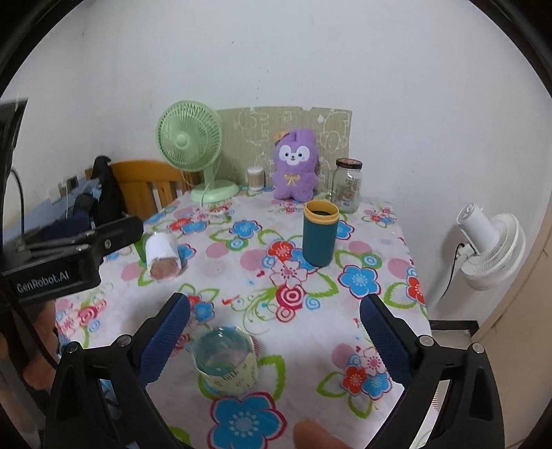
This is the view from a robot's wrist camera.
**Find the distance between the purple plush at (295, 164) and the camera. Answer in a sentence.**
The camera is separated from the purple plush at (295, 164) by 59.0 centimetres.

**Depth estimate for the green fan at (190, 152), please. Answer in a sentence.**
The green fan at (190, 152) sits 53.0 centimetres from the camera.

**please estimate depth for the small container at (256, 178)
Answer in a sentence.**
The distance from the camera to the small container at (256, 178) is 70.0 centimetres.

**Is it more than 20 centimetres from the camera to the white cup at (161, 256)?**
Yes

